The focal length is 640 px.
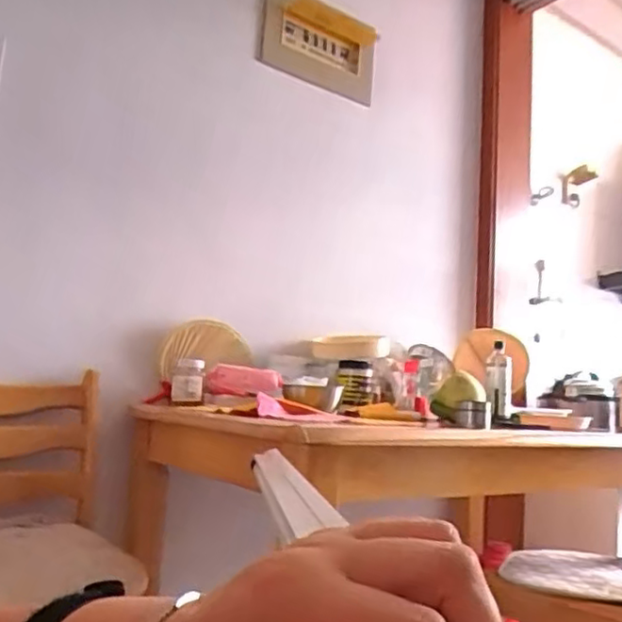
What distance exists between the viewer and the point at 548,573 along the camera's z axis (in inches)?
57.30

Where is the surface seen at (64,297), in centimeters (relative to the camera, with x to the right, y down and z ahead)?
(-71.7, -4.0, 184.9)

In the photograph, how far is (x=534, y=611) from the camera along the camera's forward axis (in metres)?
1.285

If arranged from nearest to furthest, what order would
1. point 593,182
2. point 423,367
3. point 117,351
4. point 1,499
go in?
1. point 1,499
2. point 117,351
3. point 423,367
4. point 593,182

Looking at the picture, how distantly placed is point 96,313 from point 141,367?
261 mm

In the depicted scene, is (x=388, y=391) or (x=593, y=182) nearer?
(x=388, y=391)

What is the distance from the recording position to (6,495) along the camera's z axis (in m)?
1.331

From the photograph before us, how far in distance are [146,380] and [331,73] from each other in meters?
1.155

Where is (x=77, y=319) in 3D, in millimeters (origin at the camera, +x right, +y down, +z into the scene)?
(-660, 23, 1799)

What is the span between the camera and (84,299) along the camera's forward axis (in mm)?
1852

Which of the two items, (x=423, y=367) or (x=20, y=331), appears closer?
(x=20, y=331)

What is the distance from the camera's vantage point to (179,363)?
1567 millimetres

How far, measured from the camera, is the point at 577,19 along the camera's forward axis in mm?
2328

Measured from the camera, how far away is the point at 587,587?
4.425ft

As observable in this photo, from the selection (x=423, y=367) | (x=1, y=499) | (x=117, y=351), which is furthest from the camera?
(x=423, y=367)

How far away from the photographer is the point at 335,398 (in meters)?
1.474

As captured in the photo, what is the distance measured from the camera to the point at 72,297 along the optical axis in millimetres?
1852

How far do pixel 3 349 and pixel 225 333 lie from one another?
58.5 centimetres

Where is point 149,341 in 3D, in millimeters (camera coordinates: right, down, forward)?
(-435, 82, 1711)

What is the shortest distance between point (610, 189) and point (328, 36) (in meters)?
1.264

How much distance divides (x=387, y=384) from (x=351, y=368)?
25.0 centimetres

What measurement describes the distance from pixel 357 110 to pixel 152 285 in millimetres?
851

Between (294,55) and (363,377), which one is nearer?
(363,377)
